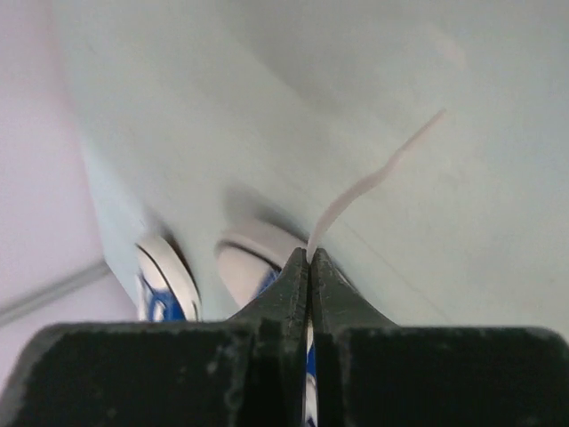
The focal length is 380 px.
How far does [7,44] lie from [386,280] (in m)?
0.504

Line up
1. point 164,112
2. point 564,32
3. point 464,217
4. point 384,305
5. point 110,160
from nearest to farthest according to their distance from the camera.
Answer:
point 564,32 < point 464,217 < point 384,305 < point 164,112 < point 110,160

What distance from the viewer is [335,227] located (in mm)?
229

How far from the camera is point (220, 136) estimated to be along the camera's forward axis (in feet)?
0.940

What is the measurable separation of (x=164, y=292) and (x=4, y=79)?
0.323m

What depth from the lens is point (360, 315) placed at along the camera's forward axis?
0.277ft

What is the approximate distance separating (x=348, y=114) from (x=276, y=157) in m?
0.071

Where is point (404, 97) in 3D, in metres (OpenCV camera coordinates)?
(0.051, -0.050, 0.160)

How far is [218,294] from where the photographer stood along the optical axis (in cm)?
42.5

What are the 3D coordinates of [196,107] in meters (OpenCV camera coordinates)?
(-0.066, -0.081, 0.295)

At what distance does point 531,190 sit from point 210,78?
211 millimetres

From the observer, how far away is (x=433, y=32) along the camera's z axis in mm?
140

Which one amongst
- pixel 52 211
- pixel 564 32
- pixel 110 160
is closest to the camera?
pixel 564 32

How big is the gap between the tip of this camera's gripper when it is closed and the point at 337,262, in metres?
0.098

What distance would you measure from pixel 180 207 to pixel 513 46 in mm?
338

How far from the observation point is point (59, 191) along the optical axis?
25.84 inches

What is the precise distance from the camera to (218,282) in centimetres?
41.1

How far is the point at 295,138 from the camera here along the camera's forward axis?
0.224 meters

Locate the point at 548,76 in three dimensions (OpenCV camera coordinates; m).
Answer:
(0.086, -0.045, 0.118)

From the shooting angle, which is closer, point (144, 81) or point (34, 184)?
point (144, 81)

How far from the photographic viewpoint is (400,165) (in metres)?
0.176

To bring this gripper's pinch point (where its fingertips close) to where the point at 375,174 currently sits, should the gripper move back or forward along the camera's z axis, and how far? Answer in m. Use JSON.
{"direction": "forward", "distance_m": 0.040}

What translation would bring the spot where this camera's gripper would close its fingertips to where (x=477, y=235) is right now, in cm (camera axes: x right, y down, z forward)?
(7.4, -0.9, 1.1)

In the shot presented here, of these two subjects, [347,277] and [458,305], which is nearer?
[458,305]

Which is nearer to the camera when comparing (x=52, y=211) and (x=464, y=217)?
(x=464, y=217)

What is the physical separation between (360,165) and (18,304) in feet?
2.800

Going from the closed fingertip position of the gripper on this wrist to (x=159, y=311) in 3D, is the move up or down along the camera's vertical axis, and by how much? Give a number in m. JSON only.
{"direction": "down", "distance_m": 0.097}
